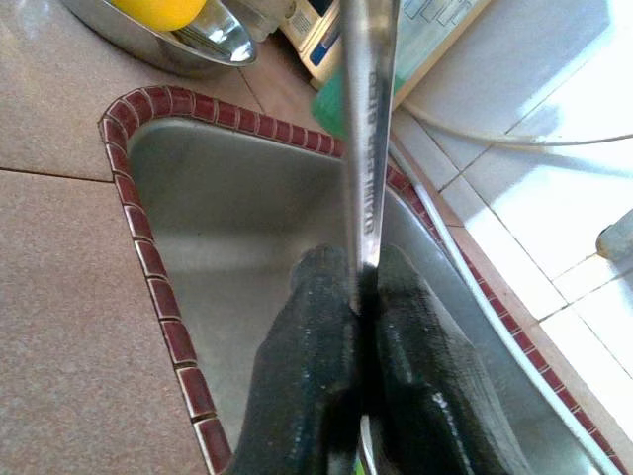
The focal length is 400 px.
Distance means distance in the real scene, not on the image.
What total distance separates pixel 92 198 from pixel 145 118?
0.089 metres

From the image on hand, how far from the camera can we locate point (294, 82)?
418 mm

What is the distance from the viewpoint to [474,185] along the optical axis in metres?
0.474

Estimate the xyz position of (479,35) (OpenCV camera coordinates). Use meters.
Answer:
(0.195, -0.240, 0.478)

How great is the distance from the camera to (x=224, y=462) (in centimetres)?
13.1

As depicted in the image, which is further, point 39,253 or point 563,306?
point 563,306

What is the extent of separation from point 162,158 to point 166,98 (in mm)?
42

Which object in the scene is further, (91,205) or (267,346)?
(91,205)

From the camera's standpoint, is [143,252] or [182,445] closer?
[182,445]

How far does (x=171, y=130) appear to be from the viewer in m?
0.264

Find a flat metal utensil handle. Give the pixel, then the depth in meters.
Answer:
[368, 119], 0.061 meters

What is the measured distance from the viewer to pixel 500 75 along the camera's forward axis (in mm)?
460

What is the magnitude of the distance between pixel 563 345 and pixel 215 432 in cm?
40.1

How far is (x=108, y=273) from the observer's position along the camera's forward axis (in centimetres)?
14.9

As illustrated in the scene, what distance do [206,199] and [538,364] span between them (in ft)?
1.072

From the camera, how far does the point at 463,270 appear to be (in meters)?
0.390

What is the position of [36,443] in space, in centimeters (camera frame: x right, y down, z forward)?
(-7.4, 5.5, 10.4)

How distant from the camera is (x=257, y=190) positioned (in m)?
0.370
